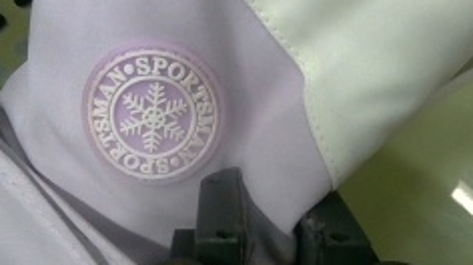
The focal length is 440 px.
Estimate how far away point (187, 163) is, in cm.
9.5
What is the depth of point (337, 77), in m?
0.084
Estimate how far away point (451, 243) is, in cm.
15.5
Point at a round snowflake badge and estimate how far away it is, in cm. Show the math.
Pixel: (151, 115)
Opposite edges: (87, 114), (219, 114)
Size in pixels = 219 − 87 = 132 px
True size ≈ 2.8 cm
Depth = focal length × true size ÷ size in pixels = 440 × 2.8 ÷ 132 = 9.3 cm
